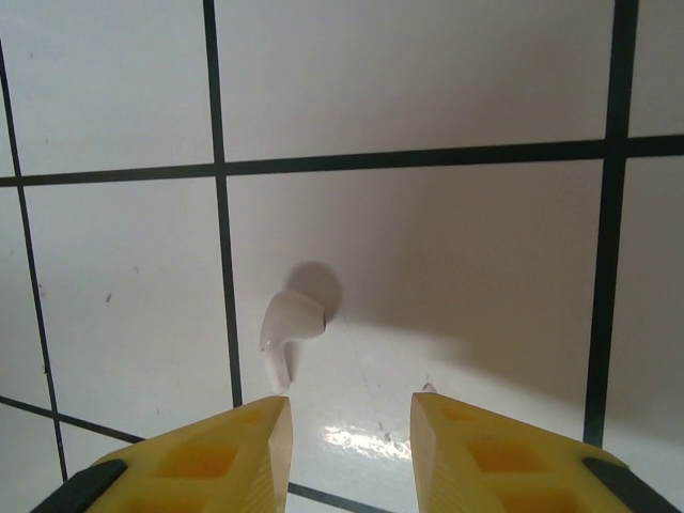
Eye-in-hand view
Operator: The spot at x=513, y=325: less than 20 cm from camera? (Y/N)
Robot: Y
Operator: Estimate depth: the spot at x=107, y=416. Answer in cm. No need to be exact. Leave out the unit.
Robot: 17
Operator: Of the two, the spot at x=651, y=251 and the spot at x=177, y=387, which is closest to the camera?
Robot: spot at x=651, y=251
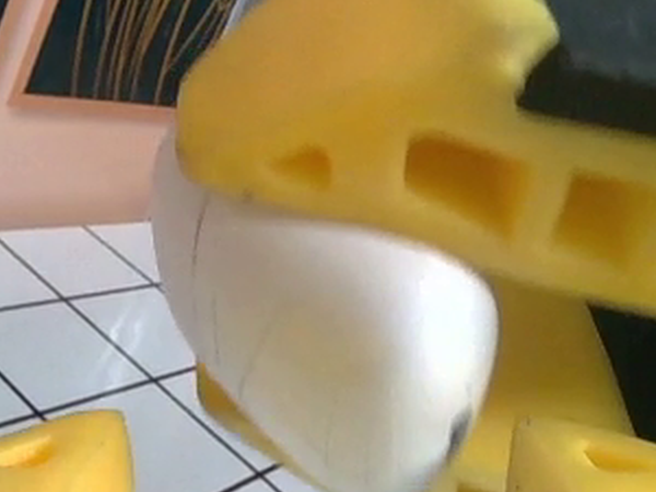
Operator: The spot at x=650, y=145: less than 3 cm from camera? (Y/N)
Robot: N
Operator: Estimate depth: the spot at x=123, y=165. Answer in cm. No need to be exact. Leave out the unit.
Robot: 80
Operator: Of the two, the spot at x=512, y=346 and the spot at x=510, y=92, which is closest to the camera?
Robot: spot at x=510, y=92
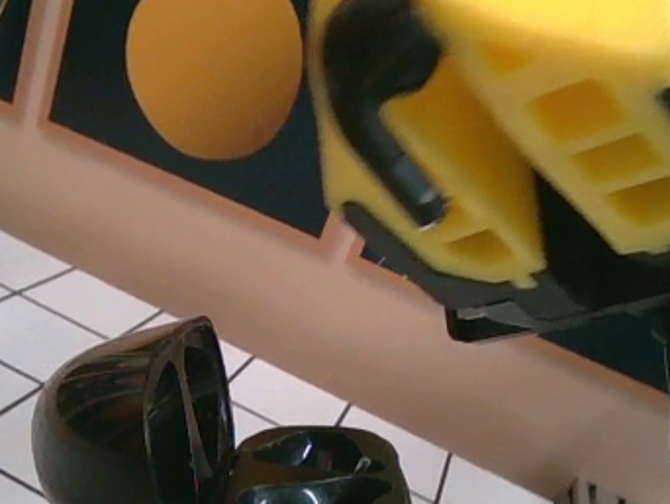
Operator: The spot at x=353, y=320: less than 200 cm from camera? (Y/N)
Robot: Y
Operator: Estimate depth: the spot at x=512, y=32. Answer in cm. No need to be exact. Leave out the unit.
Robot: 10
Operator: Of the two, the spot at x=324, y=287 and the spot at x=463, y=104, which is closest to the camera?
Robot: spot at x=463, y=104
